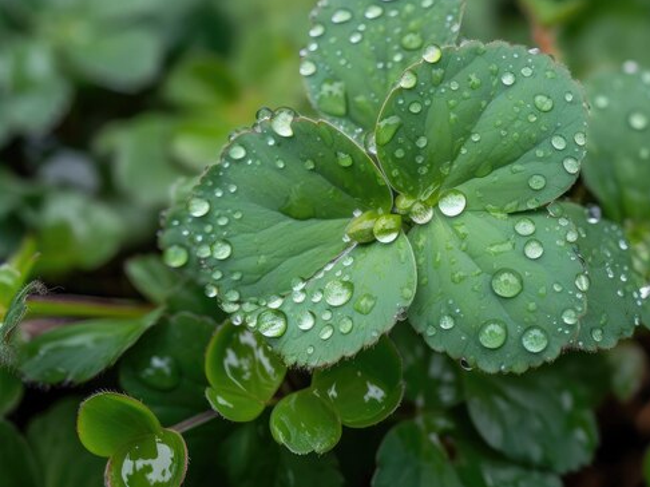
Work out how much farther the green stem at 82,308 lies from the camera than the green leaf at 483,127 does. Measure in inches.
1.0 inches
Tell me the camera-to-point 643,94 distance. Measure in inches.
6.9 inches
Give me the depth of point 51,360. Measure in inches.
6.5 inches
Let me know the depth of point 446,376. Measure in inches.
6.7 inches
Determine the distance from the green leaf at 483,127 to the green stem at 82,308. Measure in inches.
2.6 inches
